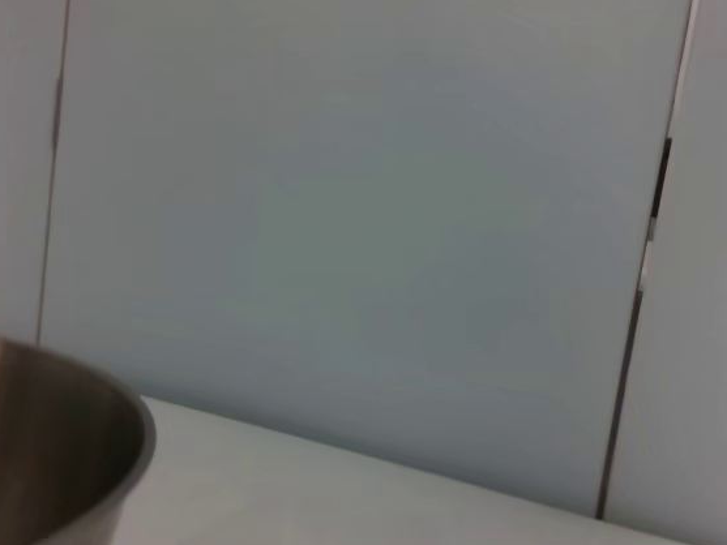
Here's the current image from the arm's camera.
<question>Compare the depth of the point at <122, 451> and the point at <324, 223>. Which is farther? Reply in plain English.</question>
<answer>The point at <324, 223>, by depth.</answer>
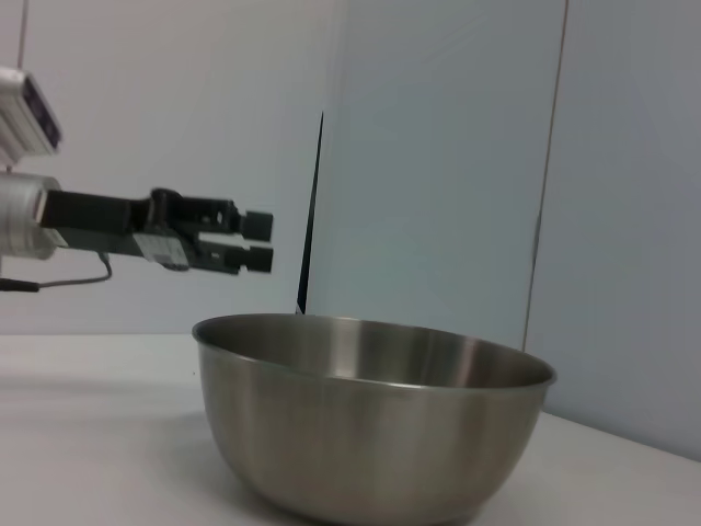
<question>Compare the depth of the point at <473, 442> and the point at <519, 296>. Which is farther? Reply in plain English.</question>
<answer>The point at <519, 296>, by depth.</answer>
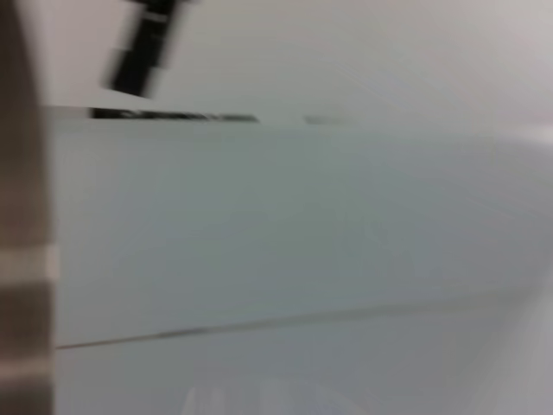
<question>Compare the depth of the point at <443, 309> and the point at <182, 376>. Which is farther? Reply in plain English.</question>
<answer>The point at <443, 309>, by depth.</answer>
